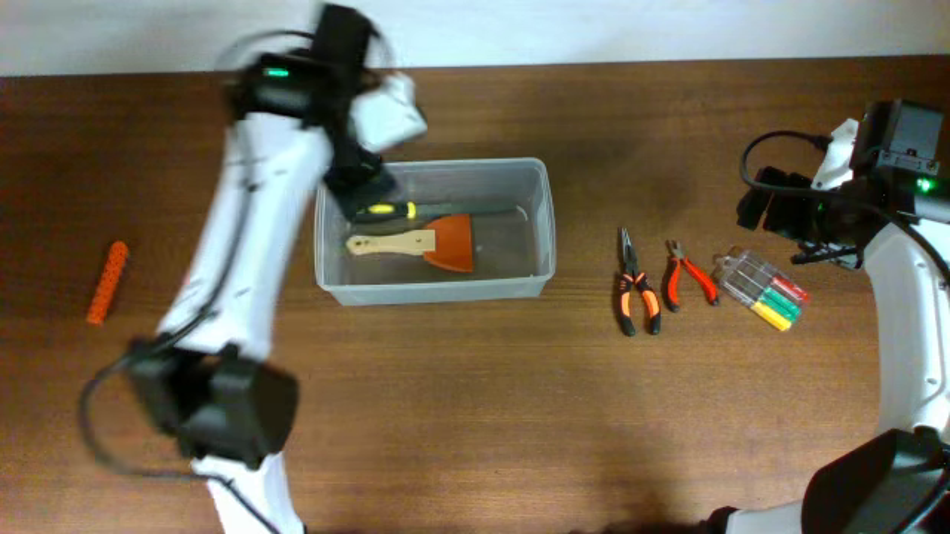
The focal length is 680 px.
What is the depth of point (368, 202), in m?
0.724
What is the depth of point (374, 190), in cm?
72.5
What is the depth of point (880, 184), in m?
0.540
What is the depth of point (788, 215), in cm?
70.3
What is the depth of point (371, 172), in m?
0.706
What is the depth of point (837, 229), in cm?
63.2
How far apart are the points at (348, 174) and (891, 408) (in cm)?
51.8
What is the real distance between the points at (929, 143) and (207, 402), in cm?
62.8
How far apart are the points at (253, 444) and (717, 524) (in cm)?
48.9
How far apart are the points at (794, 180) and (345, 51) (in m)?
0.469
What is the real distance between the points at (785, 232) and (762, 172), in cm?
6.9
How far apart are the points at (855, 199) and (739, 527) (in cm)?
33.2
